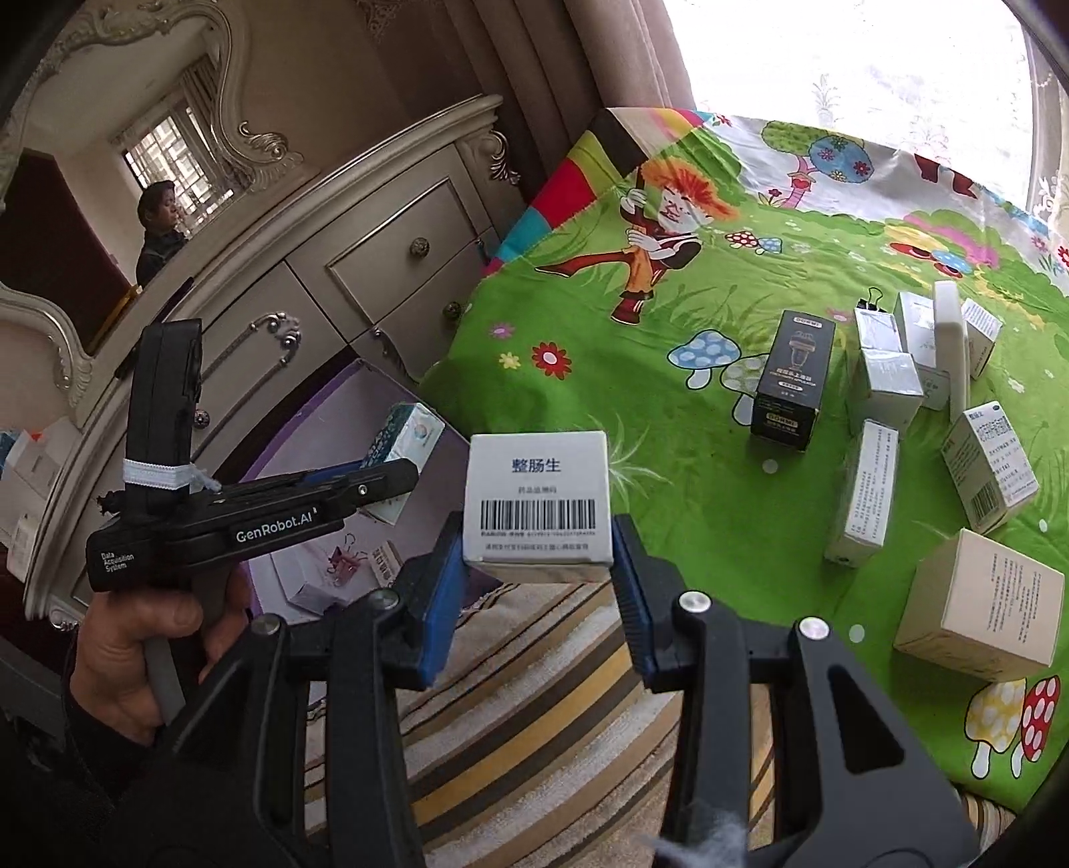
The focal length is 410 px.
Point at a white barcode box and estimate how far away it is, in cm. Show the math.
Location: (536, 495)
Endpoints: (464, 510), (609, 505)
Span in pixels = √((609 − 464)² + (510 − 505)²) = 145 px
Physical span ≈ 3.8 cm
Distance = focal length × physical span ÷ span in pixels = 410 × 3.8 ÷ 145 = 10.7 cm
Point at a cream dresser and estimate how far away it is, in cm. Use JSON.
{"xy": [369, 260], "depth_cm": 45.9}
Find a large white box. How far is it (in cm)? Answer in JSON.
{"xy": [859, 529], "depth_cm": 14.5}
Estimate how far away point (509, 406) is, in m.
0.295
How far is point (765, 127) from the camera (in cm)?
44.3
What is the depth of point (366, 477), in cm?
18.6
